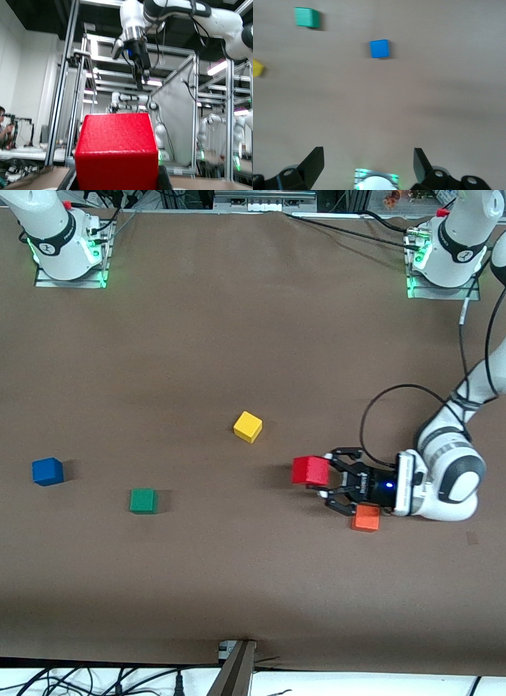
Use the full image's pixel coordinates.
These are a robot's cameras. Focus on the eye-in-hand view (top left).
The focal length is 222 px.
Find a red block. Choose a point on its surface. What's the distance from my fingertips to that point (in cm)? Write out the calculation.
Where the fingertips would meet: pixel (117, 176), depth: about 16.4 cm
Red block: pixel (116, 161), depth: about 13.1 cm
Ahead = object depth - fingertip depth = 13.1 - 16.4 = -3.3 cm
Right of the fingertips: about 0.1 cm
Down from the fingertips: about -2.1 cm
Total distance = sqrt(ahead^2 + right^2 + down^2) = sqrt((-3.3)^2 + 0.1^2 + (-2.1)^2) = 3.9 cm
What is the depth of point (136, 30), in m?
0.85
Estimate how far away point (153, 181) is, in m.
0.14
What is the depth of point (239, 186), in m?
1.29
